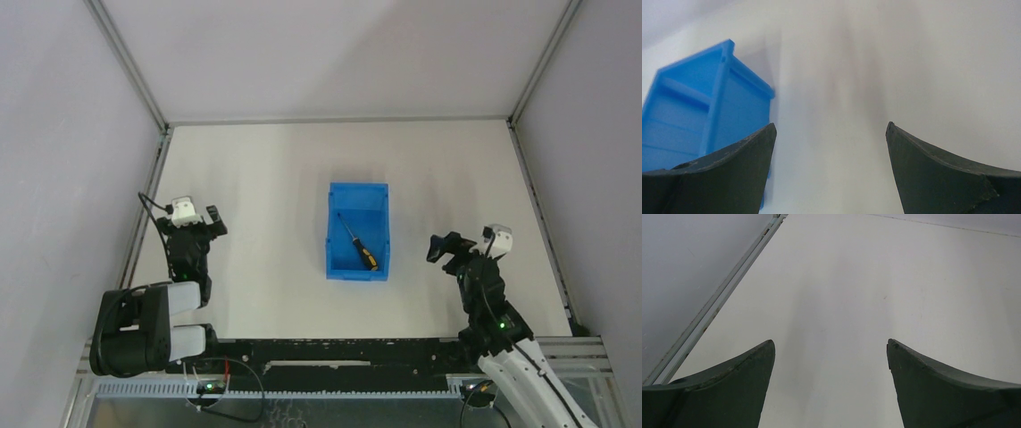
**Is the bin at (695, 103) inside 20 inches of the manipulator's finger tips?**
Yes

